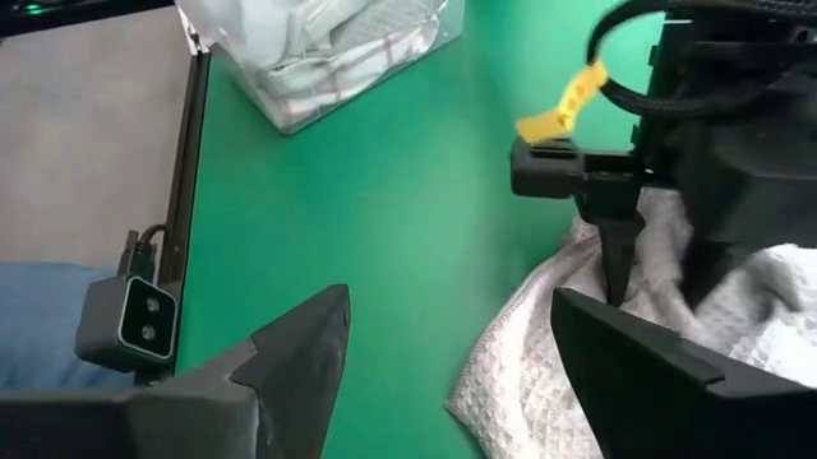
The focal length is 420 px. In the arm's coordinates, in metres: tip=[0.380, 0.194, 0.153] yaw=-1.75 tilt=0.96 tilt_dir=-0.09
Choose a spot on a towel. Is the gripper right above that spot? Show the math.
Towel: at (549, 371)
Where the gripper would land: (464, 413)
Offset right in the picture: about 0.051 m
Offset up in the picture: about 0.022 m
Picture right, in the arm's axes = (cos(yaw), sin(yaw)) = (cos(-1.75), sin(-1.75)) = (-0.178, -0.984)
Picture up, in the arm's axes = (-sin(yaw), cos(yaw)) = (0.984, -0.178)
Move = offset right * picture right + offset up * picture up = 0.051 * (-0.178, -0.984) + 0.022 * (0.984, -0.178) = (0.013, -0.054) m
New position = tip + move = (0.380, 0.194) + (0.013, -0.054) = (0.393, 0.140) m
Length of the move = sqrt(0.013^2 + (-0.054)^2) = 0.056 m
Lined up (within 0.02 m)? 0.056 >= 0.02, so no
